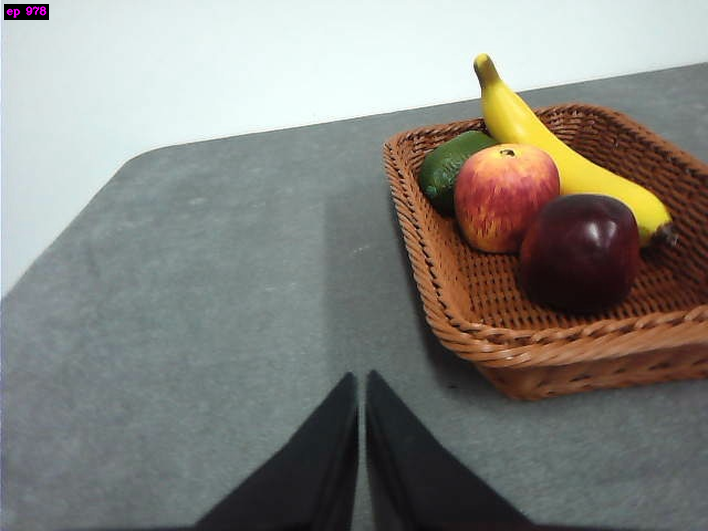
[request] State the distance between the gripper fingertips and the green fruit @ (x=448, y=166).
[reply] 0.287 m.
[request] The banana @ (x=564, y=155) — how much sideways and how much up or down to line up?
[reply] Right 0.147 m / up 0.018 m.
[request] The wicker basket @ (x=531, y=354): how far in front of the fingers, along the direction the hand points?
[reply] 0.074 m.
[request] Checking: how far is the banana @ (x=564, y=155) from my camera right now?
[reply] 0.369 m.
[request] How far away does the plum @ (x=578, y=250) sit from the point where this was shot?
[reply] 0.271 m.
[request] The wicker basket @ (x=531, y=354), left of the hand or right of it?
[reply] Right.
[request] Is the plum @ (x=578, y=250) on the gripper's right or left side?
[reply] Right.
